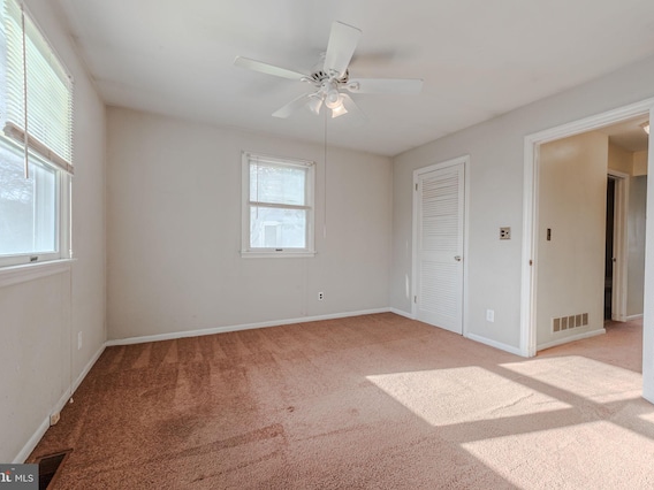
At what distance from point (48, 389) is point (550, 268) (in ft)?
14.2

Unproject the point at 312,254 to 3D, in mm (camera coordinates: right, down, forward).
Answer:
(-203, 139, 4207)

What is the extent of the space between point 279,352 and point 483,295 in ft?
7.68

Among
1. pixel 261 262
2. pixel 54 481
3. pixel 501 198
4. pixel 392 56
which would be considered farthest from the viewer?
pixel 261 262

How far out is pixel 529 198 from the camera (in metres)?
2.92

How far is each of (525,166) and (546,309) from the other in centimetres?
153

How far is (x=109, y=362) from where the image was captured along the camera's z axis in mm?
2681

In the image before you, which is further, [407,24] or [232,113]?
[232,113]

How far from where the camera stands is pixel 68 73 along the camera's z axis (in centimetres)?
199

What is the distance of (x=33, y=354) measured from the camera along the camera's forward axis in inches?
62.5

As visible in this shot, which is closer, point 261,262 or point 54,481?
point 54,481

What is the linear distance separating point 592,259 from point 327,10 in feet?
12.9

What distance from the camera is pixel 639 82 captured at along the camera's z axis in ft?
7.21

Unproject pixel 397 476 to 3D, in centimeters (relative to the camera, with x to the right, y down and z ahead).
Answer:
(34, 110, 142)

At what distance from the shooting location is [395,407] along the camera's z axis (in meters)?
2.02

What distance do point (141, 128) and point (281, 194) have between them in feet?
5.61

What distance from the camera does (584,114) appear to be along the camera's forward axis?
2520mm

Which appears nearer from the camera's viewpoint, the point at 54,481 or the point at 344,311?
the point at 54,481

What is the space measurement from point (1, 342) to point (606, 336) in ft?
17.4

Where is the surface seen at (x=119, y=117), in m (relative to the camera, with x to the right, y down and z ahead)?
(-2.18, -1.34, 3.14)

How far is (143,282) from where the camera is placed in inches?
128

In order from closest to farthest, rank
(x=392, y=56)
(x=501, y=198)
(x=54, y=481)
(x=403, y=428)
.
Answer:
(x=54, y=481)
(x=403, y=428)
(x=392, y=56)
(x=501, y=198)

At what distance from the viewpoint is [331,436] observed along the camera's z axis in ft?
5.61
